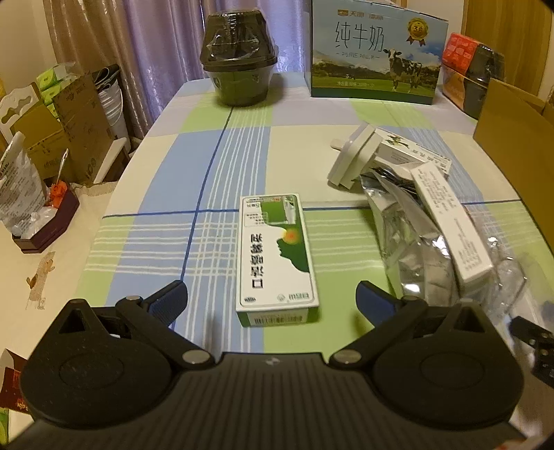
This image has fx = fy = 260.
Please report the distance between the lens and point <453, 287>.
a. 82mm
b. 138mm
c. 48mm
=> b
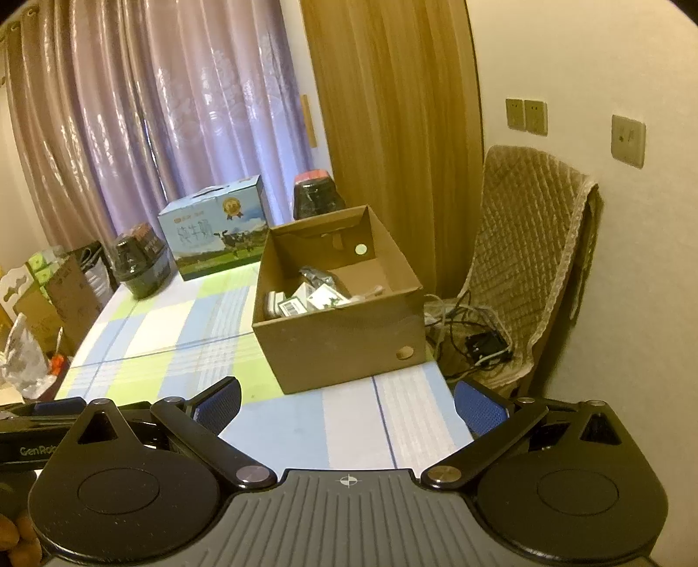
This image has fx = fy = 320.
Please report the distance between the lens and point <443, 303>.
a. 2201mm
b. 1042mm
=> b
